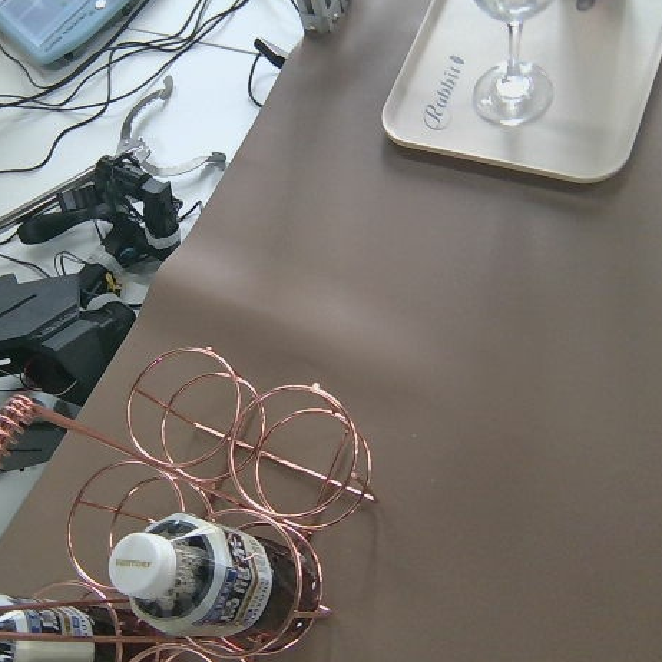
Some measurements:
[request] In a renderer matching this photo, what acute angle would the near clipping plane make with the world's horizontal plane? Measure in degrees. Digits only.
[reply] 25
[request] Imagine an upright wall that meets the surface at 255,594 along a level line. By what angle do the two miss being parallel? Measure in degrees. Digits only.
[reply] 9
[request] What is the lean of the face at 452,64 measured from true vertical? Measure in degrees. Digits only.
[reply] 89
